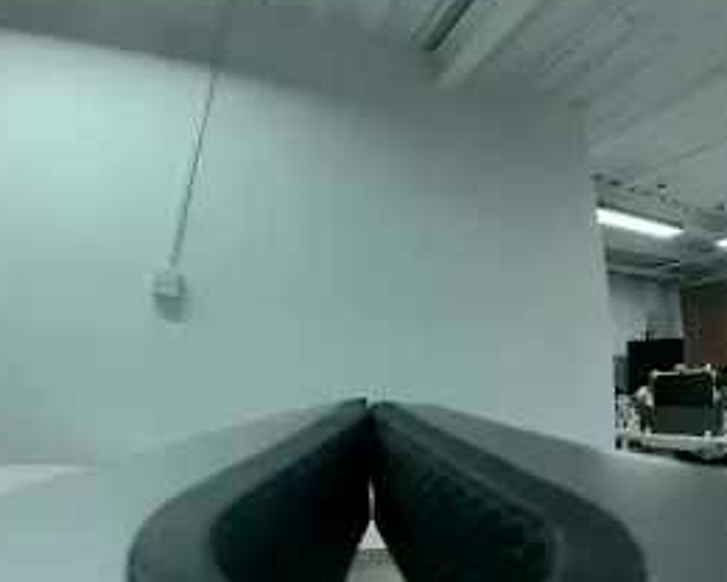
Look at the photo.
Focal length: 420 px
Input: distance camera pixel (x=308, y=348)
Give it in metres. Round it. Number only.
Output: 1.46
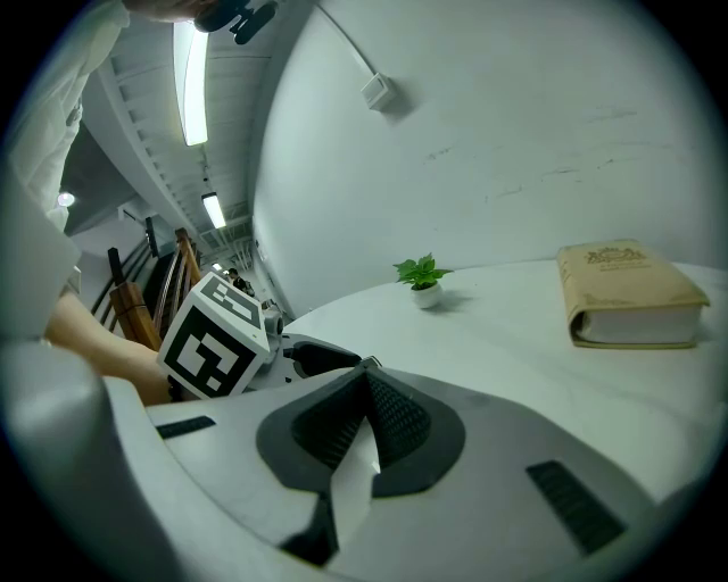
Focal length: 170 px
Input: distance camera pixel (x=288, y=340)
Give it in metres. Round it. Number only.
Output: 0.19
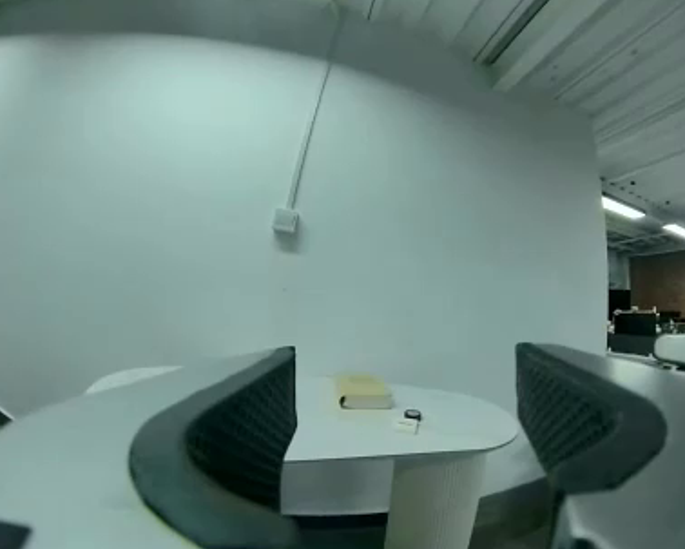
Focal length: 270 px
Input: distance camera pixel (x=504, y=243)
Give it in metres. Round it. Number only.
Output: 1.21
